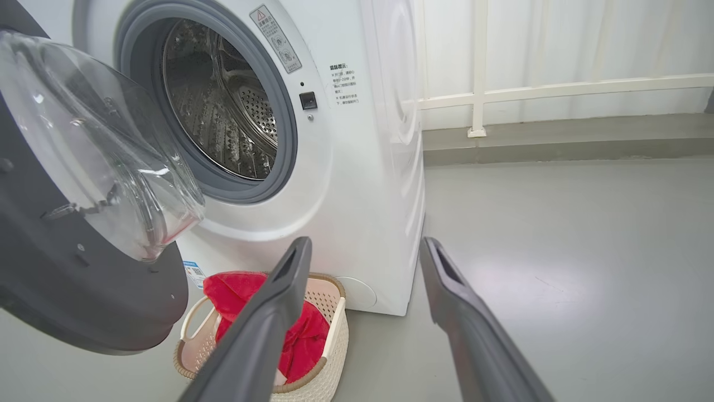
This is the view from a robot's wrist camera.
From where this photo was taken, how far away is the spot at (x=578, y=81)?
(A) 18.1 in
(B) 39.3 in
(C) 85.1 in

B

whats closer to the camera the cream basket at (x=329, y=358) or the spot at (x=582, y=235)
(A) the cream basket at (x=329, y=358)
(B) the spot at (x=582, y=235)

A

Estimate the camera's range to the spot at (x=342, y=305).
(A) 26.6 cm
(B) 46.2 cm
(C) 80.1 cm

B

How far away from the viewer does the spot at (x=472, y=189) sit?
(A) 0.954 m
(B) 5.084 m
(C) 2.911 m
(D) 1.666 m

A

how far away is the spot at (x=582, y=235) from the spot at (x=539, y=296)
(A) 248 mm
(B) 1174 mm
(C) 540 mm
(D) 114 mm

A

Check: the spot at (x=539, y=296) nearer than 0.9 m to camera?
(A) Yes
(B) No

A

